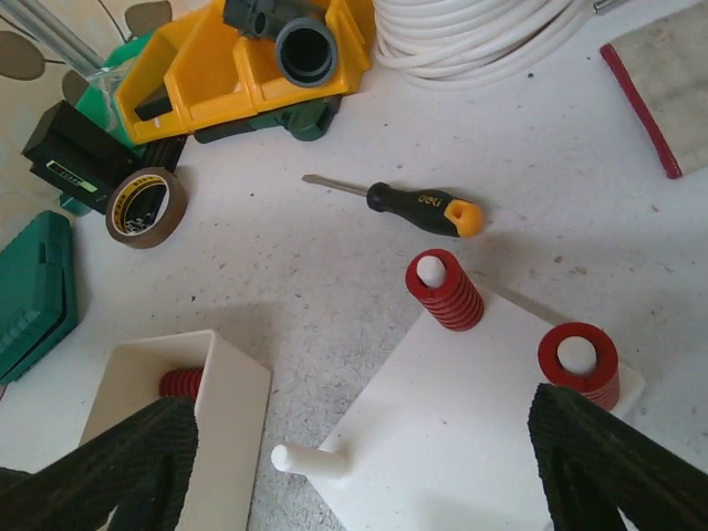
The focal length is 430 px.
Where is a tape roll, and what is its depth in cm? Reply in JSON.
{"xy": [136, 232], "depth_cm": 48.9}
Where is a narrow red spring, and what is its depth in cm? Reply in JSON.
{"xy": [454, 303], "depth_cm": 23.2}
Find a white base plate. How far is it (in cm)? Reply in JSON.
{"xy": [434, 436], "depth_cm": 24.2}
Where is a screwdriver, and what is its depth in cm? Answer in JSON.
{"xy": [434, 210], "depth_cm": 29.6}
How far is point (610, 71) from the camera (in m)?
0.312
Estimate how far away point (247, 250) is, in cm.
41.8
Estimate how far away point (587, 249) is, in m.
0.261
